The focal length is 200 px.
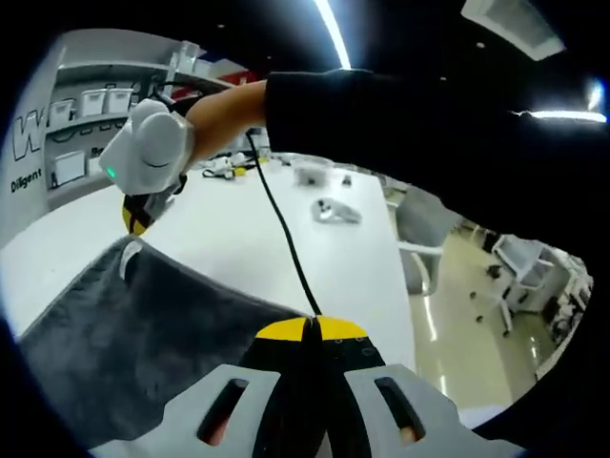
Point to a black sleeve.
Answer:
(410, 114)

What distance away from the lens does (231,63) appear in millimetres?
2904

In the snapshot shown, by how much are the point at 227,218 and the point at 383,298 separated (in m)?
0.368

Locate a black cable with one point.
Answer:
[287,233]

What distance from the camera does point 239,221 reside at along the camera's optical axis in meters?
0.433

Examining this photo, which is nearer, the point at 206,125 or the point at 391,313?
the point at 206,125

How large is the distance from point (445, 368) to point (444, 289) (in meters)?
0.919

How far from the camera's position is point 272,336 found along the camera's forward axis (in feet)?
0.277

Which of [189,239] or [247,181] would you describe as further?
[247,181]

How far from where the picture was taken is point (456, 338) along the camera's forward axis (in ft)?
3.458

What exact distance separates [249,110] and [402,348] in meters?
0.293

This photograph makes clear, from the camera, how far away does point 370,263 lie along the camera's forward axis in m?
0.347

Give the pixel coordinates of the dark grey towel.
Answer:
(143, 334)

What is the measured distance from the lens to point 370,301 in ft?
0.840

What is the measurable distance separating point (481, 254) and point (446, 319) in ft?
6.561

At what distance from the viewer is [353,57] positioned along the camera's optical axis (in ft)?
9.047

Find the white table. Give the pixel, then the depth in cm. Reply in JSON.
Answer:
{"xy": [249, 249], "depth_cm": 33.9}

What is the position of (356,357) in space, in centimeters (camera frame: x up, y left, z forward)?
(-5.2, -1.9, 6.8)

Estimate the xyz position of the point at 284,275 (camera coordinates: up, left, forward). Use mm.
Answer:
(-69, 36, 290)

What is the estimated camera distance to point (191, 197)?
0.537 meters

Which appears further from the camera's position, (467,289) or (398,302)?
(467,289)
